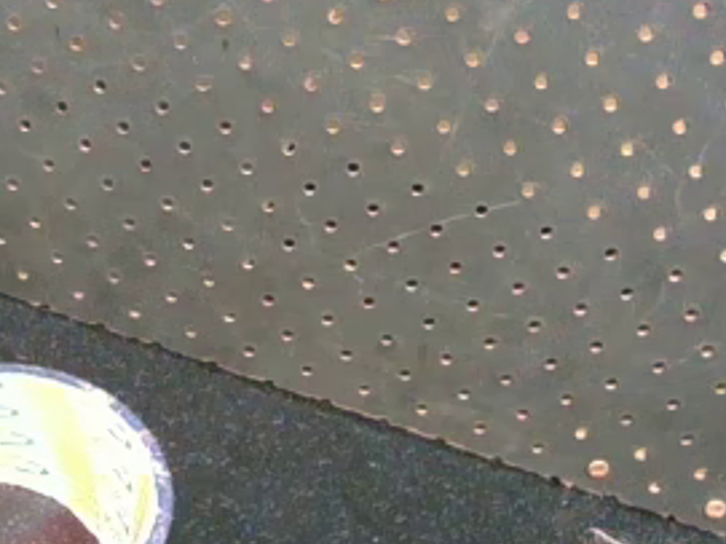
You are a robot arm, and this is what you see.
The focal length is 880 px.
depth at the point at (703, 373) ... 38.0 centimetres
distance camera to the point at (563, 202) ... 35.0 centimetres
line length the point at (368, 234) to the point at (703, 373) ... 14.2 centimetres
